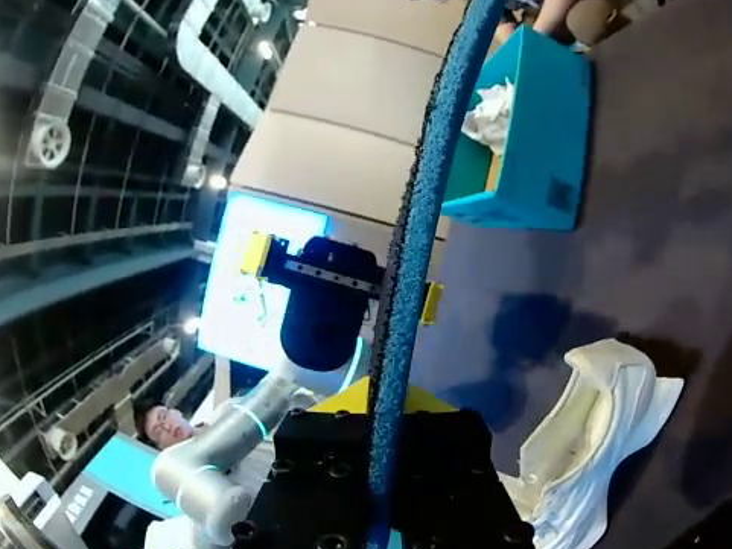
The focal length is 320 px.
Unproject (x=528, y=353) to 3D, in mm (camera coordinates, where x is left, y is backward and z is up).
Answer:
(-245, -432, -123)

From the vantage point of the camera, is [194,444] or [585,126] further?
[194,444]

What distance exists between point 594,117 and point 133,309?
6510mm

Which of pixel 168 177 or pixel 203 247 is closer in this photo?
pixel 168 177

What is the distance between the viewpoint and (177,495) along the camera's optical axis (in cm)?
38.4

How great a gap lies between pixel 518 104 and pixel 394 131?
195.4 cm

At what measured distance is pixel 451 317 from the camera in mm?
782

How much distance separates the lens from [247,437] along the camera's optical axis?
1.610ft

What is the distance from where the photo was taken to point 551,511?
18.1 cm

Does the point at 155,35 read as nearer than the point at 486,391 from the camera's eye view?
No

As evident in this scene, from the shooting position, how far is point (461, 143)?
711mm

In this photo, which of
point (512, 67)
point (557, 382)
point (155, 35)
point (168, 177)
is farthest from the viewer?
point (168, 177)

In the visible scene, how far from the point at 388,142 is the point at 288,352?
2133 mm

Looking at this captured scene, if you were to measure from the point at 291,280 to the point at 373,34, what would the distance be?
98.71 inches

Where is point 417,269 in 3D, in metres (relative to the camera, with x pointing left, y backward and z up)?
(-0.011, -0.066, 0.001)

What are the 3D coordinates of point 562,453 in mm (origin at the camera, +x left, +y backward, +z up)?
(-192, -240, -184)

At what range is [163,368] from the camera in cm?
557.3

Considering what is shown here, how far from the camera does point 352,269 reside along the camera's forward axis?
26.1cm

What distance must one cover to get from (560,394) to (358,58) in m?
2.45

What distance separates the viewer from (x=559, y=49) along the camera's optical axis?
1.113 feet

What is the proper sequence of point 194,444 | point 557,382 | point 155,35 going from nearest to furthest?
point 557,382
point 194,444
point 155,35

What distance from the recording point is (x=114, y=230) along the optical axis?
13.507 feet

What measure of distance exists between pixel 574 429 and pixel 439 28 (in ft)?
8.70
